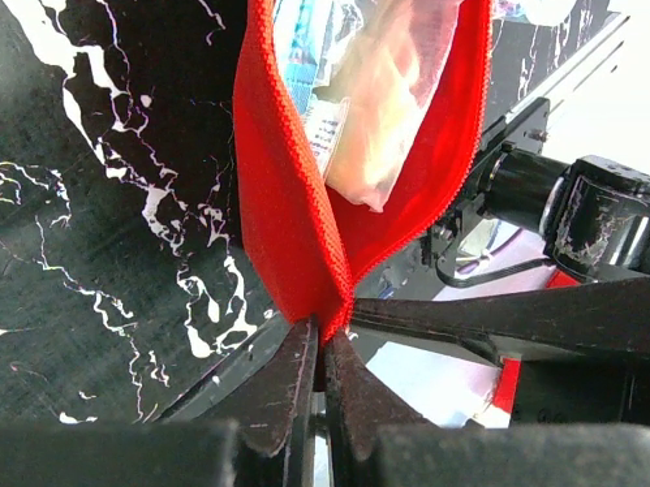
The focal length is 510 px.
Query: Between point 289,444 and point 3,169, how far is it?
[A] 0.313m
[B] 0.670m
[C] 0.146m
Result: C
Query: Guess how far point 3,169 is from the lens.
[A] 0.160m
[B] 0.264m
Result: A
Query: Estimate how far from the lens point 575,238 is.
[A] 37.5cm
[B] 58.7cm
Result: A
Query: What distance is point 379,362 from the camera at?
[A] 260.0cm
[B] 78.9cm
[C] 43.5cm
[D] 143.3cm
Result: C
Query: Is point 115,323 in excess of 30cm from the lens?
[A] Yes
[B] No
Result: B
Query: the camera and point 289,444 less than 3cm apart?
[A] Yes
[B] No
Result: B
